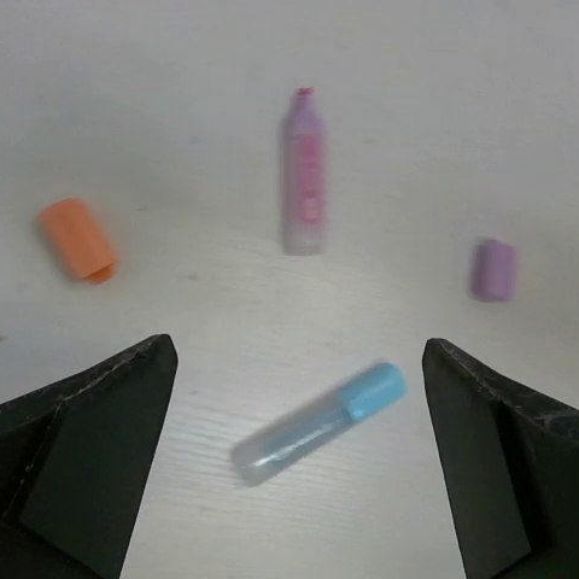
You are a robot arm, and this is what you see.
Prompt: What's the fingertip-to-target distance if the target is the pale pink plastic marker? Give it in centimeters.
Response: ~16.6 cm

